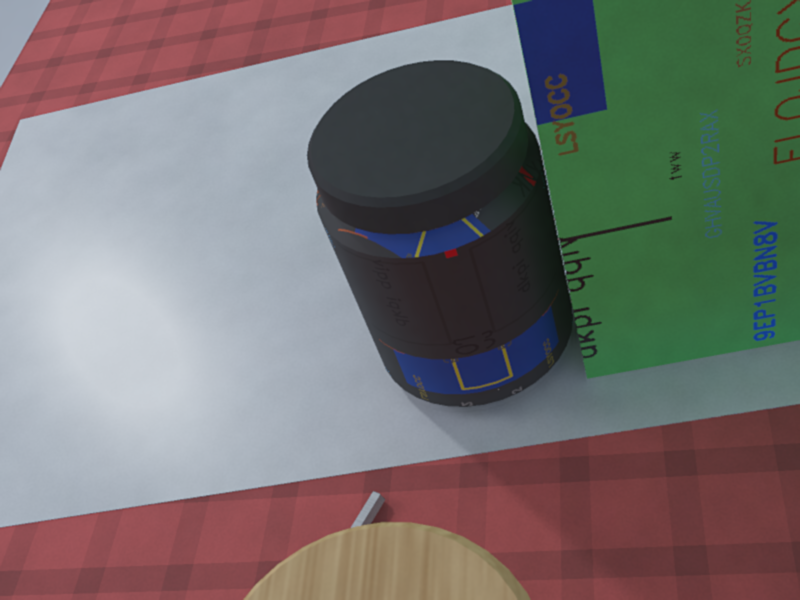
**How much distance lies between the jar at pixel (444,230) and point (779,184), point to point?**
0.097 m.

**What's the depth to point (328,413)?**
0.371 m.

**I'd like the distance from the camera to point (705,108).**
0.266 m.

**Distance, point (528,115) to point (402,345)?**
0.167 m.

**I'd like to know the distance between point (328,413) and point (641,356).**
0.115 m.

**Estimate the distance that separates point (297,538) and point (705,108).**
0.190 m.

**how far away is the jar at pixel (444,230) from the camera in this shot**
0.292 m.

